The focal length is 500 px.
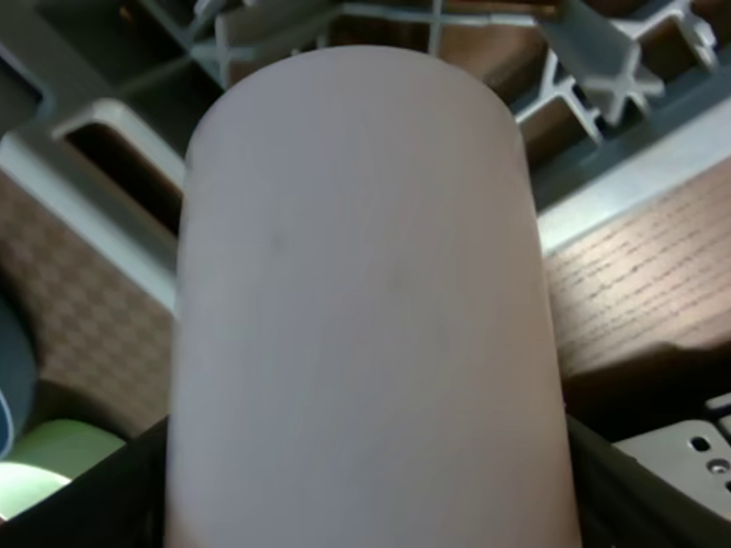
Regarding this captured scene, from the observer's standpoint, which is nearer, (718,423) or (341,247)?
(341,247)

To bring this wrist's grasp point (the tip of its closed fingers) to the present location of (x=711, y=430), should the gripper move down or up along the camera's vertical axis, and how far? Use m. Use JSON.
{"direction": "down", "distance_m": 0.035}

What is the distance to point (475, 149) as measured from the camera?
3.39 inches

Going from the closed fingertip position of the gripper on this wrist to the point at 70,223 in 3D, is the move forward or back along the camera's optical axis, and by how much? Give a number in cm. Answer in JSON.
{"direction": "forward", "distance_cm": 2.3}

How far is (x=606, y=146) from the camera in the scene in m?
0.165

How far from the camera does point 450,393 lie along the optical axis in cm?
6.9

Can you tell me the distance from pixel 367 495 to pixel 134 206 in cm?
9.6

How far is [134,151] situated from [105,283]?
0.151 meters

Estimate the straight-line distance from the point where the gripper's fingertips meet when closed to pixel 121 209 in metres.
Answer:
0.081

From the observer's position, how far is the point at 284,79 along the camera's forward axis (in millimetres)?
84

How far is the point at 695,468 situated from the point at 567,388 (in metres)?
0.068

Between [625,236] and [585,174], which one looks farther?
[625,236]

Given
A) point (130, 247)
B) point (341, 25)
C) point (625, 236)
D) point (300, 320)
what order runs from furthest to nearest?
point (625, 236) → point (341, 25) → point (130, 247) → point (300, 320)

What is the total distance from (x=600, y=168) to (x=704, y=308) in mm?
96

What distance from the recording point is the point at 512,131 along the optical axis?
98 millimetres

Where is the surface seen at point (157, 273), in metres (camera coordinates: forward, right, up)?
(0.122, -0.052, 0.000)

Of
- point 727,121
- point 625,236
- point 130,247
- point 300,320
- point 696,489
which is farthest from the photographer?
point 696,489

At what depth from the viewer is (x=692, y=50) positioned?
6.37 inches

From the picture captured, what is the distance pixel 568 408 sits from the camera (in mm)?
259

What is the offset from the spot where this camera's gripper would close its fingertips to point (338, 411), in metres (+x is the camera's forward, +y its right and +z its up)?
(-0.029, -0.001, 0.016)

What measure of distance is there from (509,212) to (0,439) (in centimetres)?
35.1

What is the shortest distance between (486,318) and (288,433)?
0.110ft

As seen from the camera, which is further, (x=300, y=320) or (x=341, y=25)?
(x=341, y=25)

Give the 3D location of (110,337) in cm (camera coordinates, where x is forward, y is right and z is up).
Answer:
(28.7, -15.0, -3.7)

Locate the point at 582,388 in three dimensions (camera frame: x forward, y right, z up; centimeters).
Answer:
(25.0, 10.9, -5.8)

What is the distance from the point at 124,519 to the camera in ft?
0.243

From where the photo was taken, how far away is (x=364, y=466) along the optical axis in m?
0.064
